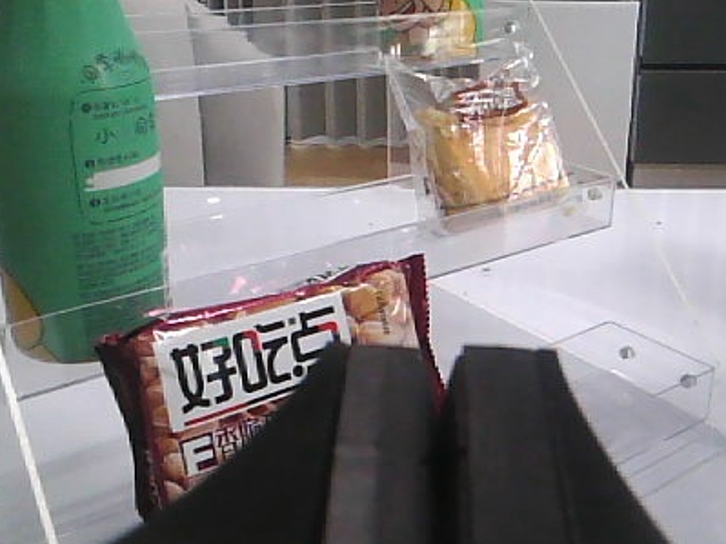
Camera-to-point [13, 366] range? Tell me briefly. 36 cm.
Would you say the dark brown snack bag located at [252, 366] lies more than 50 cm from where the camera is? True or false? false
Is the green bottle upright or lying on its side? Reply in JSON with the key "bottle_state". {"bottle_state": "upright"}
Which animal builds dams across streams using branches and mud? The beaver
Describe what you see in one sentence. A black gripper points toward a dark red snack packet with Chinese writing, with a green bottle on the left and a clear-wrapped bread-like item on a transparent rack behind.
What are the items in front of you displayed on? They are on a clear, transparent plastic display rack over a white surface.
